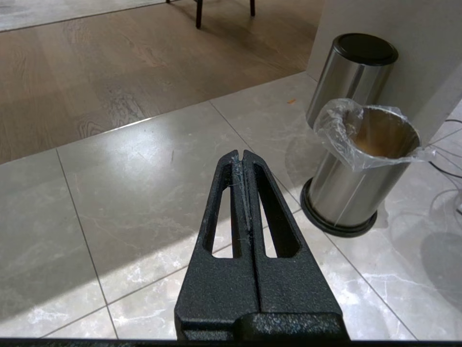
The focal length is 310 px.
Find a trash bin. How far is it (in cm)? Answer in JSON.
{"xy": [368, 136], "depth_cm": 85.3}
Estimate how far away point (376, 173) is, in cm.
73.5
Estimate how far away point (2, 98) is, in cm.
131.3
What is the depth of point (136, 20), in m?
1.858
